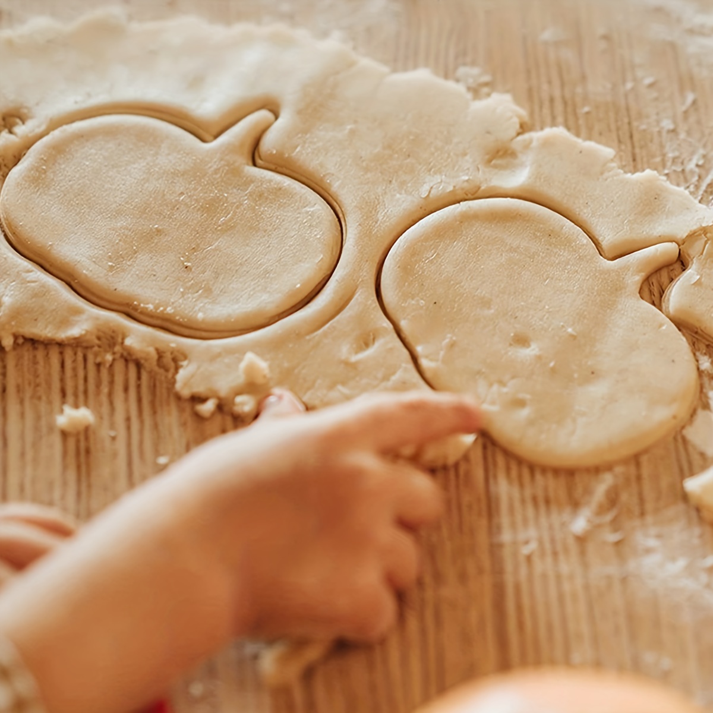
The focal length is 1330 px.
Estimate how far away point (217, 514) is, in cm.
26.2
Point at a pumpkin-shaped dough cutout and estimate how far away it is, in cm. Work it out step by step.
Location: (541, 331)
Endpoints: (400, 239), (680, 425)
Apparent size = sqrt((680 - 400)**2 + (425 - 239)**2) = 336 px
True size ~ 8.0 cm
Distance = focal length * true size / apparent size = 1330 * 8.0 / 336 = 31.7 cm
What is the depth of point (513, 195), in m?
0.338
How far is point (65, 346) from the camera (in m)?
0.322
